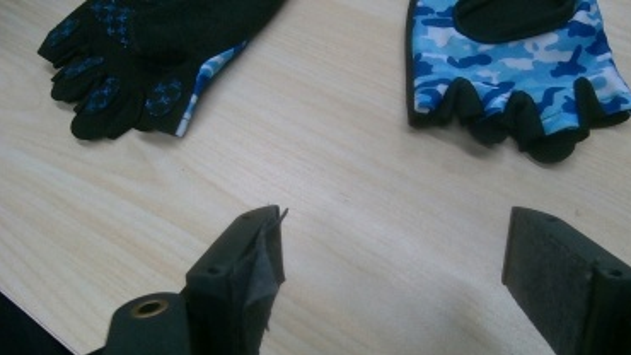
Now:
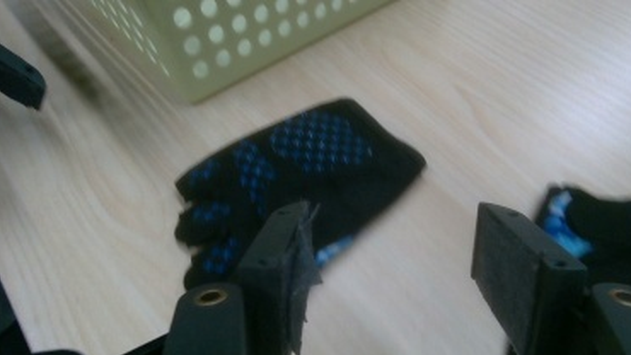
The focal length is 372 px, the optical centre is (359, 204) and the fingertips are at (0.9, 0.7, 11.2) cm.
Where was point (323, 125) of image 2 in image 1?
out of view
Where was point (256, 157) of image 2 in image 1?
[118, 7]
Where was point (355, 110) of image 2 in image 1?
out of view
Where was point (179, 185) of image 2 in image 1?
[42, 50]
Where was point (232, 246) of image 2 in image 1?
[111, 82]
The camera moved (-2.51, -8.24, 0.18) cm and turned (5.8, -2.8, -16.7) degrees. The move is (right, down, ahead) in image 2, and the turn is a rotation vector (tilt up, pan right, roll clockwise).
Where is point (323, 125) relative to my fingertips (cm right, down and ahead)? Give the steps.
In image 1: out of view, so can't triangulate
Depth ~ 20.7 cm
Right of the camera = (x - centre x) * depth / focal length = (323 - 359) * 20.7 / 372 = -2.0 cm
Down from the camera = (y - centre y) * depth / focal length = (125 - 204) * 20.7 / 372 = -4.4 cm
From the fingertips = (right, down, depth) - fingertips = (-2.0, -4.4, 20.7) - (0.9, 0.7, 11.2) = (-2.9, -5.1, 9.5) cm
Would the fingertips close on that exact spot? no
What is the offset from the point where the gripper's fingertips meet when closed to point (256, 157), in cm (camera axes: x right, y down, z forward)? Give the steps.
In image 1: (118, 7)
Lens distortion: small
Without the rotation = (118, 7) rotated by (-5.8, 2.8, 16.7) degrees = (210, 4)
Disparity in y = 4 - 157 = -153 px
Pixels from centre = 4 - 204 = -200 px
Depth = (focal length * move down - pixels from centre * move ahead) / disparity = (372 * (-8.24) - (-200) * 0.18) / (-153) = (-3065.28 - (-36)) / (-153) = -3029.28 / (-153) = 19.8 cm
Right of the camera = (x - centre x) * depth / focal length = (256 - 359) * 19.8 / 372 = -5.5 cm
Down from the camera = (y - centre y) * depth / focal length = (157 - 204) * 19.8 / 372 = -2.5 cm
From the fingertips = (right, down, depth) - fingertips = (-5.5, -2.5, 19.8) - (0.9, 0.7, 11.2) = (-6.4, -3.2, 8.6) cm
Would the fingertips close on that exact spot? no
